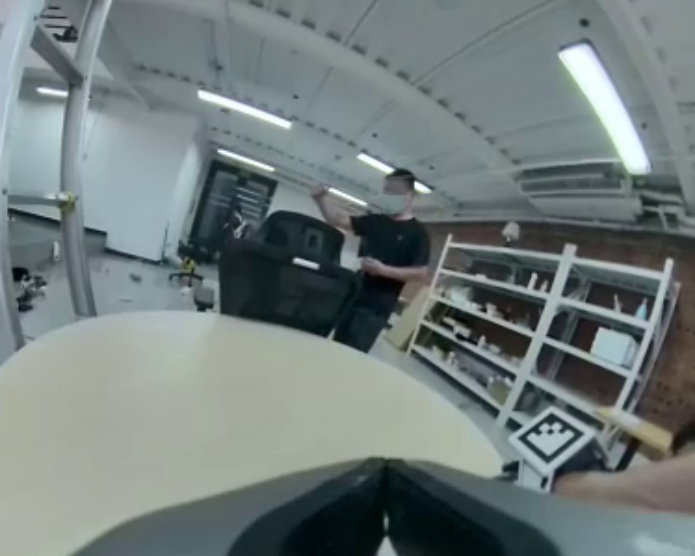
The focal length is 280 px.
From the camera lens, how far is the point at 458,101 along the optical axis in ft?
7.236

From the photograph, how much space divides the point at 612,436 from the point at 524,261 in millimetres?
1980

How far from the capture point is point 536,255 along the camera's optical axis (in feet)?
8.008

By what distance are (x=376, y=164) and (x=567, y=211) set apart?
234.9 cm

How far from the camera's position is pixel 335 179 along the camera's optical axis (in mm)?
4957

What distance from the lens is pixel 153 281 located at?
11.266 ft

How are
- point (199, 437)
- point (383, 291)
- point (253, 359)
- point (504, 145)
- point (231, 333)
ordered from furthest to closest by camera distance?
point (504, 145) > point (383, 291) > point (231, 333) > point (253, 359) > point (199, 437)

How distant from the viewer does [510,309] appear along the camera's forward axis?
3.017 meters

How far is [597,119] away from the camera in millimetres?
1530

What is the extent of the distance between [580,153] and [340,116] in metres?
2.603

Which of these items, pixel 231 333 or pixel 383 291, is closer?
pixel 231 333

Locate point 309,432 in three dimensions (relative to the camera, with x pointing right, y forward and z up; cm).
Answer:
(-6.3, 38.9, -23.5)

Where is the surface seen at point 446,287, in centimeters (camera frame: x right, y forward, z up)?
(146.3, 396.6, -11.4)

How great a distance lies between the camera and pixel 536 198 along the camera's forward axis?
2698mm

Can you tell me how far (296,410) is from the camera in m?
0.443

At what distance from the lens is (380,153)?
3.942 meters

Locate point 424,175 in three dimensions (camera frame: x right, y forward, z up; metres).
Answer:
(1.141, 4.121, 1.583)

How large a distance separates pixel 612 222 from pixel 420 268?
2439mm

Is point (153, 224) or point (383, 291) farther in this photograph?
point (153, 224)

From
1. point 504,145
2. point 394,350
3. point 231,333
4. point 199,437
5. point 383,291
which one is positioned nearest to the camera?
point 199,437

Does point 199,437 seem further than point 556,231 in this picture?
No

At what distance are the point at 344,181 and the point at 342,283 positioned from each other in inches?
171.70

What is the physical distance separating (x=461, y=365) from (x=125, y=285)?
4200 millimetres
